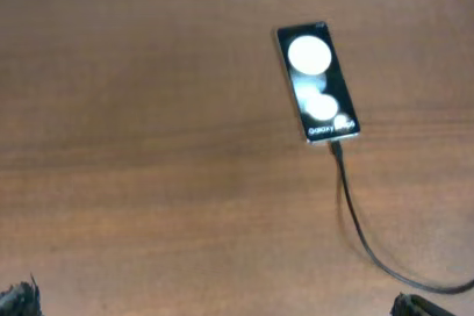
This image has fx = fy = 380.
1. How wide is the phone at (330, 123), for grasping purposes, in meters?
0.071
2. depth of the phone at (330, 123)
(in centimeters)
47.0
